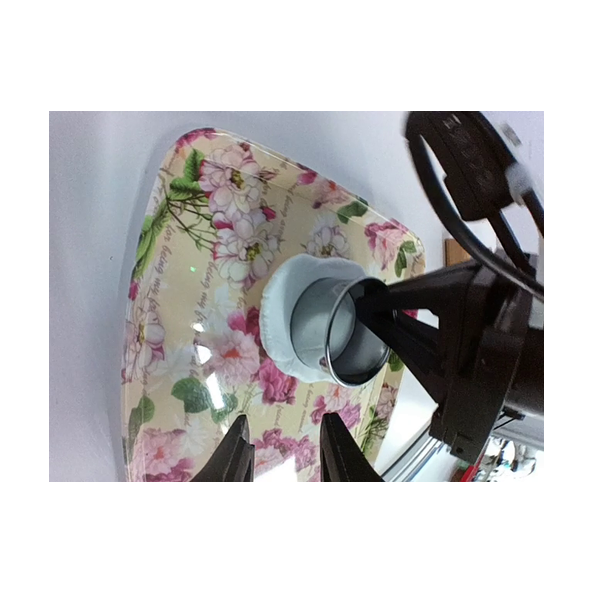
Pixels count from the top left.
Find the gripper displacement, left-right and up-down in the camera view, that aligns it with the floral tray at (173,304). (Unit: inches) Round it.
Left 2 in / up 1 in
